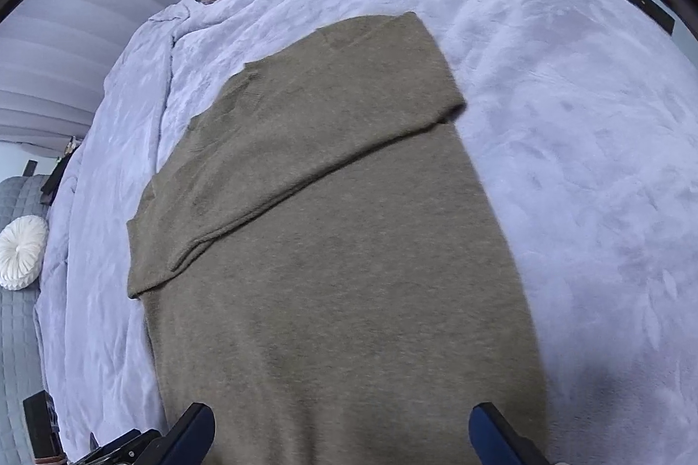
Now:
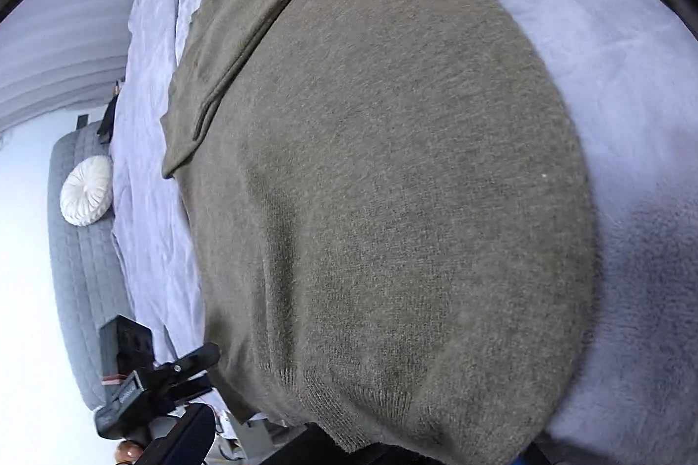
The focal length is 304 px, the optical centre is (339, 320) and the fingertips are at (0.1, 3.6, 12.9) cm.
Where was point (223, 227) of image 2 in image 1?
[209, 379]
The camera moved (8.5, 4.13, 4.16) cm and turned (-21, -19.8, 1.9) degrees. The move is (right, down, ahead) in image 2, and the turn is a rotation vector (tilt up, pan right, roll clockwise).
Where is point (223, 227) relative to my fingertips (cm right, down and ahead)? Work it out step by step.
Same point in image 1: (209, 379)
Lens distortion: small
With the camera's turn undone = (209, 379) rotated by (21, 19.8, -1.9) degrees = (322, 267)
Disparity in x = 322 - 223 = 99 px
Pixels from centre = 322 - 339 = -17 px
Depth = (focal length × move right - pixels from centre × move ahead) / disparity = (304 × 8.5 - (-17) × 4.16) / 99 = (2584 - (-70.72)) / 99 = 2654.72 / 99 = 26.8 cm
Right of the camera ≈ -11.2 cm
Down from the camera ≈ -9.0 cm
Offset = (right, down, depth) - fingertips = (-11.2, -9.0, 26.8) - (0.1, 3.6, 12.9) = (-11.3, -12.6, 13.9) cm
Between the fingers? no
